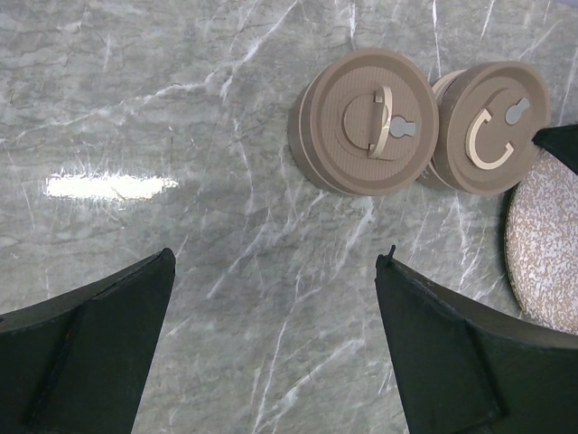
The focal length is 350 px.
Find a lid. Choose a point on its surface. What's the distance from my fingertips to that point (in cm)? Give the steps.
Where the fingertips would meet: at (273, 261), depth ≈ 14.9 cm
Lid: at (364, 121), depth ≈ 27.9 cm
Ahead = object depth − fingertip depth = 27.9 − 14.9 = 13.0 cm
Right of the fingertips ≈ 6.7 cm
Down from the fingertips ≈ -9.5 cm
Total distance = √(ahead² + right² + down²) = √(13.0² + 6.7² + (-9.5)²) = 17.4 cm
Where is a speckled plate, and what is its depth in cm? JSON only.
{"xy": [543, 214], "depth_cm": 42.4}
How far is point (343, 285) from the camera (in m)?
0.354
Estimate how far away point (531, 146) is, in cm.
32.6
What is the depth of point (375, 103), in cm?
27.9
